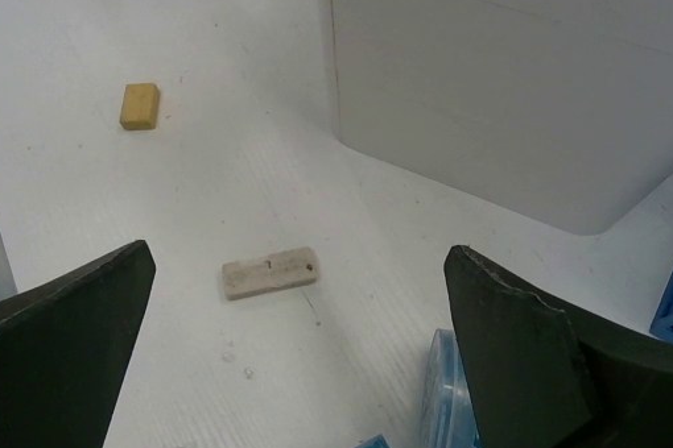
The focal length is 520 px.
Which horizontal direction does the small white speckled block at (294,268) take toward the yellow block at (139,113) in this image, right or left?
left
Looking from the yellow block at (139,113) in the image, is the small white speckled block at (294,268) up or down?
down
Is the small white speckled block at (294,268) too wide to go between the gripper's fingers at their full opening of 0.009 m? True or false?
true
